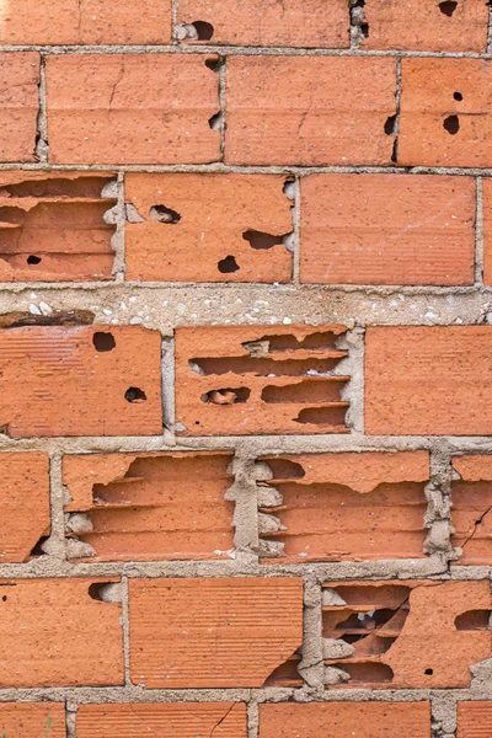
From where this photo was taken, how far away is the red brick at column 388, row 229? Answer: 2.02 m
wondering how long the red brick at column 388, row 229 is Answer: 0.30 m
